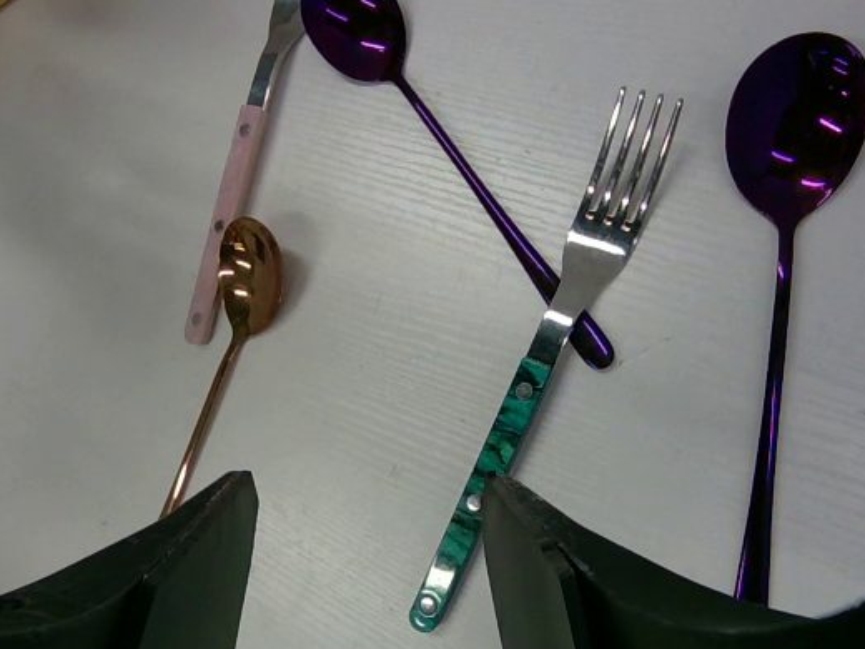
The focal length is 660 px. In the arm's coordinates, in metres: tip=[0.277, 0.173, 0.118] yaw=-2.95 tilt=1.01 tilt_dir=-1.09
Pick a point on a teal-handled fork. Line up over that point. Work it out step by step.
Teal-handled fork: at (504, 448)
Spot straight below the gripper: (497, 471)
Offset right in the image ≈ 0.006 m
Offset up in the image ≈ 0.008 m
Image right, in the arm's axes = (cos(yaw), sin(yaw)) = (cos(-2.95), sin(-2.95)) = (-0.982, -0.190)
Image up, in the arm's axes = (-sin(yaw), cos(yaw)) = (0.190, -0.982)
Move = offset right × image right + offset up × image up = 0.006 × (-0.982, -0.190) + 0.008 × (0.190, -0.982) = (-0.004, -0.009) m
Goal = tip + move = (0.277, 0.173) + (-0.004, -0.009) = (0.273, 0.164) m
Distance to move = √((-0.004)² + (-0.009)²) = 0.010 m
Lined up before the move (within 0.02 m)? 0.010 < 0.02, so yes
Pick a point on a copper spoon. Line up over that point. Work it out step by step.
Copper spoon: at (247, 282)
Spot straight below the gripper: (497, 471)
Offset right in the image ≈ -0.101 m
Offset up in the image ≈ 0.081 m
Image right, in the arm's axes = (cos(yaw), sin(yaw)) = (cos(-2.95), sin(-2.95)) = (-0.982, -0.190)
Image up, in the arm's axes = (-sin(yaw), cos(yaw)) = (0.190, -0.982)
Move = offset right × image right + offset up × image up = -0.101 × (-0.982, -0.190) + 0.081 × (0.190, -0.982) = (0.115, -0.060) m
Goal = tip + move = (0.277, 0.173) + (0.115, -0.060) = (0.392, 0.113) m
Distance to move = √(0.115² + (-0.060)²) = 0.130 m
Lined up before the move (within 0.02 m)? 0.130 ≥ 0.02, so no
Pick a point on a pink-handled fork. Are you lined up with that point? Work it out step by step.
Pink-handled fork: at (235, 178)
Spot straight below the gripper: (497, 471)
Offset right in the image ≈ -0.118 m
Offset up in the image ≈ 0.136 m
Image right, in the arm's axes = (cos(yaw), sin(yaw)) = (cos(-2.95), sin(-2.95)) = (-0.982, -0.190)
Image up, in the arm's axes = (-sin(yaw), cos(yaw)) = (0.190, -0.982)
Move = offset right × image right + offset up × image up = -0.118 × (-0.982, -0.190) + 0.136 × (0.190, -0.982) = (0.142, -0.111) m
Goal = tip + move = (0.277, 0.173) + (0.142, -0.111) = (0.419, 0.062) m
Distance to move = √(0.142² + (-0.111)²) = 0.180 m
Lined up (within 0.02 m)? 0.180 ≥ 0.02, so no
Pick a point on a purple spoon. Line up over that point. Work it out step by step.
Purple spoon: at (388, 40)
Spot straight below the gripper: (497, 471)
Offset right in the image ≈ -0.038 m
Offset up in the image ≈ 0.178 m
Image right, in the arm's axes = (cos(yaw), sin(yaw)) = (cos(-2.95), sin(-2.95)) = (-0.982, -0.190)
Image up, in the arm's axes = (-sin(yaw), cos(yaw)) = (0.190, -0.982)
Move = offset right × image right + offset up × image up = -0.038 × (-0.982, -0.190) + 0.178 × (0.190, -0.982) = (0.071, -0.168) m
Goal = tip + move = (0.277, 0.173) + (0.071, -0.168) = (0.348, 0.005) m
Distance to move = √(0.071² + (-0.168)²) = 0.182 m
Lined up before the move (within 0.02 m)? 0.182 ≥ 0.02, so no
